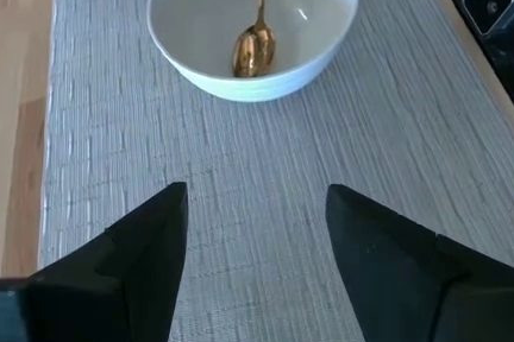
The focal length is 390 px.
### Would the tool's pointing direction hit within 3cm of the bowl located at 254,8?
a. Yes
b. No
b.

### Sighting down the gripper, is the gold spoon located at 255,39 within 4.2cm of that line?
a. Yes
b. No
a.

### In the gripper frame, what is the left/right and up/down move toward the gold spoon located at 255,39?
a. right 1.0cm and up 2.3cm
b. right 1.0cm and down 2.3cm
a.

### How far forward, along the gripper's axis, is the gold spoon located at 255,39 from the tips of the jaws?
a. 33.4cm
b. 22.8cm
b.

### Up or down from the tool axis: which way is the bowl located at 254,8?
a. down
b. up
b.

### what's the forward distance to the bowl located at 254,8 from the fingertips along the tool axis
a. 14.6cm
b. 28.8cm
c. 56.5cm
b.

